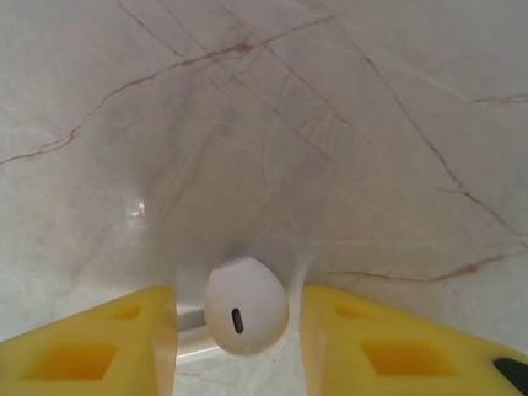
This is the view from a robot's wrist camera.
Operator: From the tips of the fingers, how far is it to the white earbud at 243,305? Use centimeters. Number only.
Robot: 0.7
